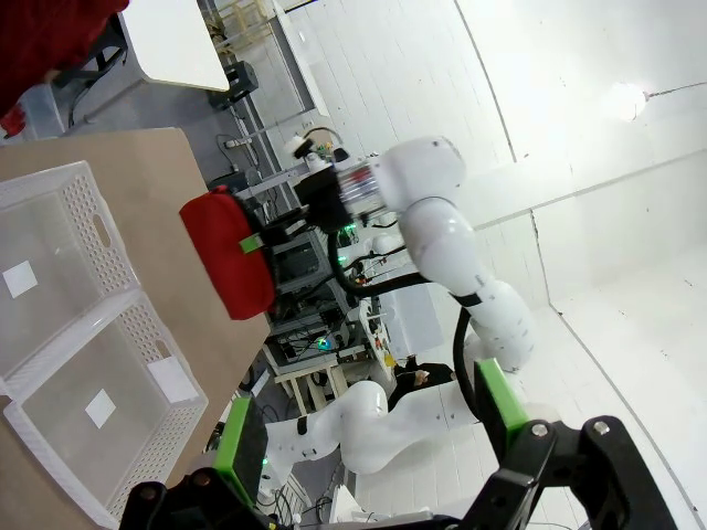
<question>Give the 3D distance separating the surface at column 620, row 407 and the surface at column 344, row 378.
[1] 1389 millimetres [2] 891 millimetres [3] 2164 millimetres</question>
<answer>[3]</answer>
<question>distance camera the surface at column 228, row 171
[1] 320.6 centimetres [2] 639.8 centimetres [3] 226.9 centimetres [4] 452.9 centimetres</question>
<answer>[1]</answer>
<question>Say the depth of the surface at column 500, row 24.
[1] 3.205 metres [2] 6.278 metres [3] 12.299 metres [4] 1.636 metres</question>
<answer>[1]</answer>
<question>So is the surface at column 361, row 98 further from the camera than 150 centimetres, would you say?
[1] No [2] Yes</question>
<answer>[2]</answer>
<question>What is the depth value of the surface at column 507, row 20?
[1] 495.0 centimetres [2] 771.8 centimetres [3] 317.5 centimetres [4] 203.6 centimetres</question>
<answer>[3]</answer>
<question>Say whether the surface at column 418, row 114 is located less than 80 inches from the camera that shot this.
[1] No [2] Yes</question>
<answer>[1]</answer>
